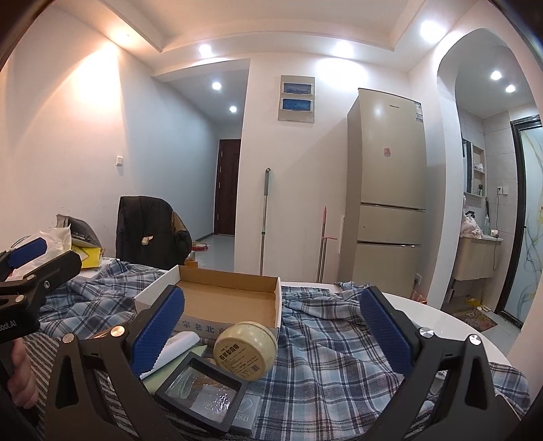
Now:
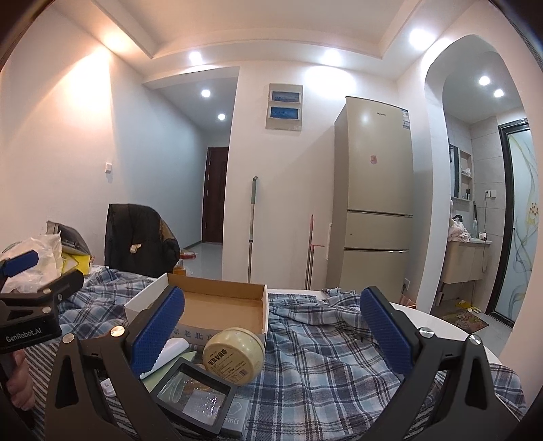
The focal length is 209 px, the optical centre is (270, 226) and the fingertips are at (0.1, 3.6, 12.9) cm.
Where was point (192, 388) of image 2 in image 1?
[202, 383]
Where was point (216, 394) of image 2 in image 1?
[227, 390]
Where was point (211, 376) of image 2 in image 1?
[221, 372]
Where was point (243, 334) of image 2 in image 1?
[256, 328]
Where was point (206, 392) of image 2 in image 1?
[216, 388]
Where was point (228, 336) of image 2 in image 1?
[240, 330]
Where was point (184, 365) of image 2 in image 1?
[194, 360]
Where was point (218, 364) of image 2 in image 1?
[229, 359]
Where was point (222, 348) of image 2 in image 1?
[234, 342]
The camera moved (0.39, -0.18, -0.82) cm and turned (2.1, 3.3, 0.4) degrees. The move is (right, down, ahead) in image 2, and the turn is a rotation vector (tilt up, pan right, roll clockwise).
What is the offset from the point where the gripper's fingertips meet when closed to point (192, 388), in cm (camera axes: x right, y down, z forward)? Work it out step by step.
In image 1: (202, 383)
Lens distortion: too large to triangulate
Depth ≈ 16.8 cm
Right of the camera ≈ -8.7 cm
Down from the camera ≈ 18.0 cm
From the fingertips = (right, down, depth) - fingertips = (-8.7, 18.0, 16.8) - (0.1, 3.6, 12.9) = (-8.8, 14.4, 3.9) cm
Between the fingers? no
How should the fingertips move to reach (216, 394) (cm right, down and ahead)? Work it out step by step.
In image 1: (227, 390)
Lens distortion: too large to triangulate
Depth ≈ 16.6 cm
Right of the camera ≈ -5.8 cm
Down from the camera ≈ 18.2 cm
From the fingertips = (right, down, depth) - fingertips = (-5.8, 18.2, 16.6) - (0.1, 3.6, 12.9) = (-5.9, 14.6, 3.7) cm
Between the fingers? no
